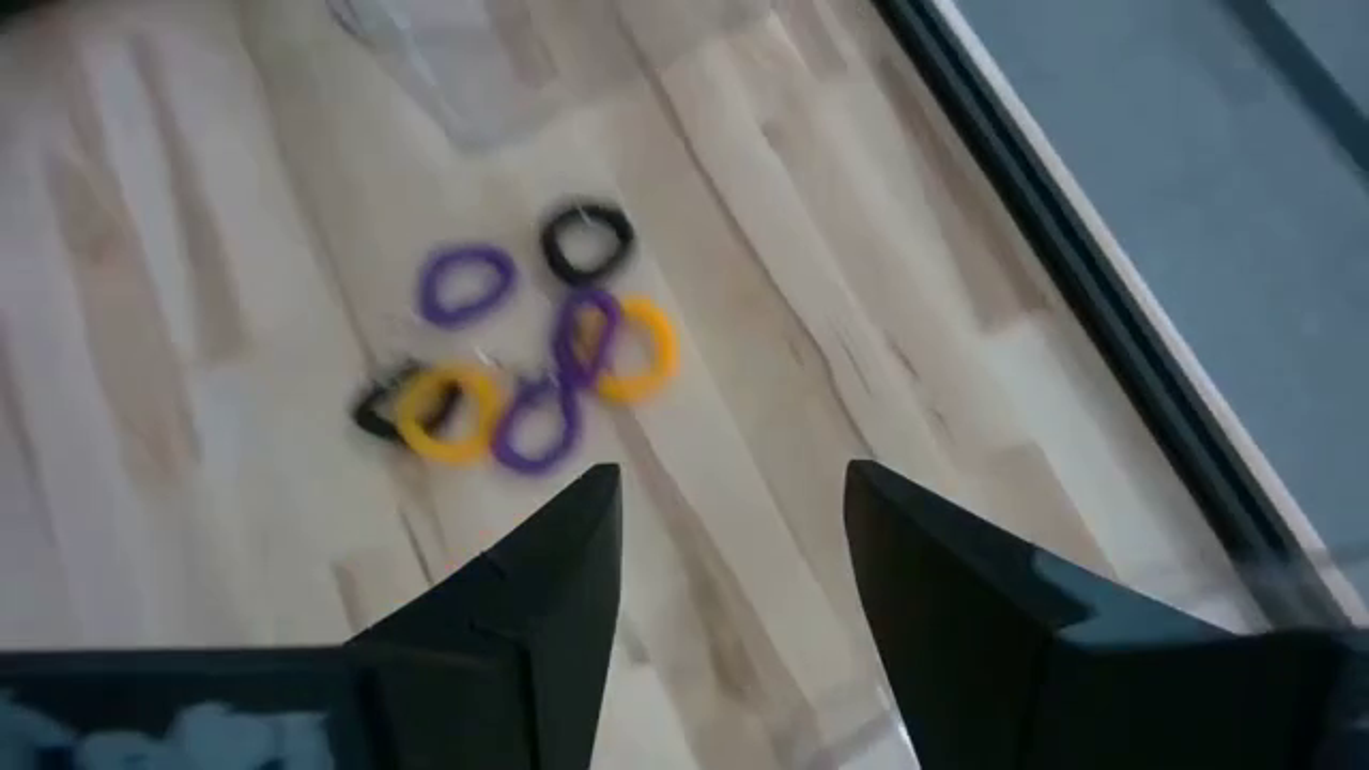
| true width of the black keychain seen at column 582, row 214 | 5 cm |
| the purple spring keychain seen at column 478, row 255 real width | 5 cm |
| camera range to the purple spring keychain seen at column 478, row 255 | 39 cm |
